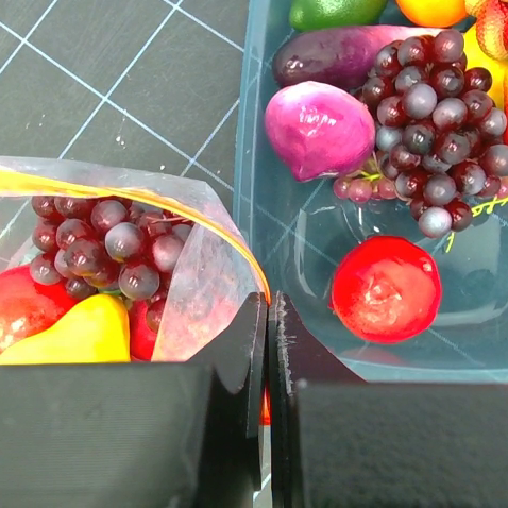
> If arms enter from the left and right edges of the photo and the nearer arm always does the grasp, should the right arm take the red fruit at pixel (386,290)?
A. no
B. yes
B
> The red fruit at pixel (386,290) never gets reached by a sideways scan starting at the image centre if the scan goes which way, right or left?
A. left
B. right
A
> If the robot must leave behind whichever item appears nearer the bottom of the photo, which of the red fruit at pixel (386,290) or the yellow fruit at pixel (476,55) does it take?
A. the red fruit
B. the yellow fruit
B
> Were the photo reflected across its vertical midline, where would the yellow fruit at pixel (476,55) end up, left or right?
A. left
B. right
A
